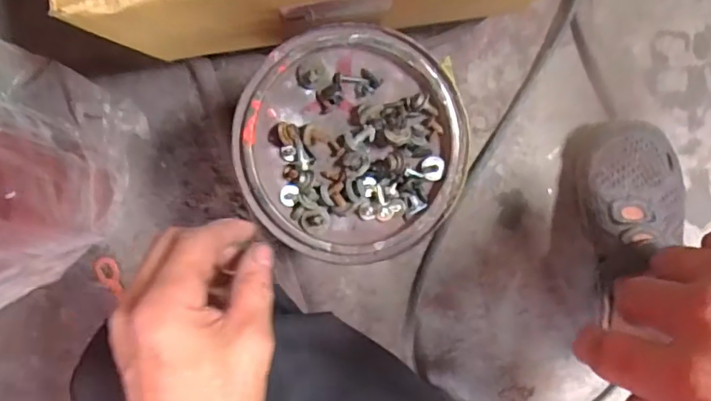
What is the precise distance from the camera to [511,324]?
1.966ft

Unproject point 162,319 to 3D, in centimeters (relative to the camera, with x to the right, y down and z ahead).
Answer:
(-9.2, 5.7, 25.7)

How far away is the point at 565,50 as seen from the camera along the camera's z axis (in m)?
0.574

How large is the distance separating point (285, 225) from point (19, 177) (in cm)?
16.4

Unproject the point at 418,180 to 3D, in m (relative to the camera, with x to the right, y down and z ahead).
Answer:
(0.046, -0.014, 0.391)

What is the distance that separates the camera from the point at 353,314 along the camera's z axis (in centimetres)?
57.9

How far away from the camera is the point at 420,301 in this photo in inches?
22.98

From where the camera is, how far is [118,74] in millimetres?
536

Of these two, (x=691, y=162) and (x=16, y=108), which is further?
(x=691, y=162)

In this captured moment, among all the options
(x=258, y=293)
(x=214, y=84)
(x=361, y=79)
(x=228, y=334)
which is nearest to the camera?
(x=228, y=334)

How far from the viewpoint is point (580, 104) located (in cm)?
58.4

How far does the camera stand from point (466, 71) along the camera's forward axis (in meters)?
0.577

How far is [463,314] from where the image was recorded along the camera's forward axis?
0.592 m

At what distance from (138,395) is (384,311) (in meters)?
0.347

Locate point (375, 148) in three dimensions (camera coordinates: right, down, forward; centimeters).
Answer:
(1.5, -3.8, 39.2)

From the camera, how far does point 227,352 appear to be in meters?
0.267

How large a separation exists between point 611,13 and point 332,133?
383mm

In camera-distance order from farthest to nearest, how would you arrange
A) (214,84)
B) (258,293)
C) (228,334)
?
(214,84), (258,293), (228,334)

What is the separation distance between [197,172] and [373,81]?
0.244 metres

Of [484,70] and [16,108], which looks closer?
[16,108]

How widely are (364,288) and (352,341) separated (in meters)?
0.211

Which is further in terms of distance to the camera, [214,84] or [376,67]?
[214,84]

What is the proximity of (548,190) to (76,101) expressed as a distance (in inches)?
18.81
